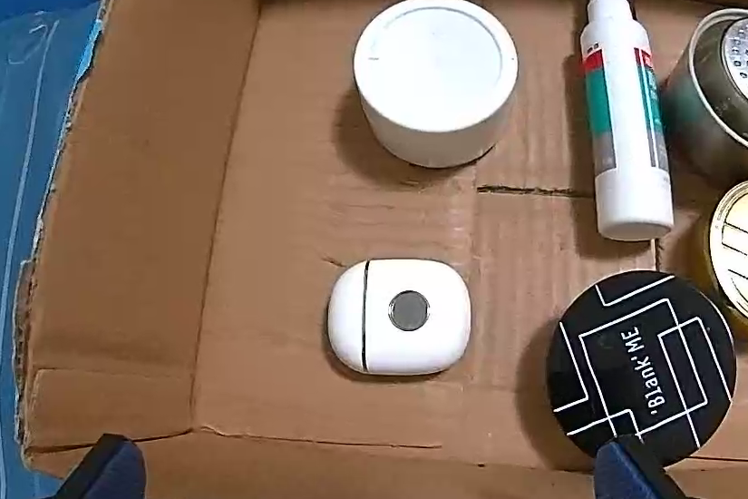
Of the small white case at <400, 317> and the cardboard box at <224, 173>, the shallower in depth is the small white case.
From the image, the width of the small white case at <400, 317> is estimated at 5.4 centimetres.
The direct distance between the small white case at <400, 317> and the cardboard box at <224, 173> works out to 11.2 centimetres.
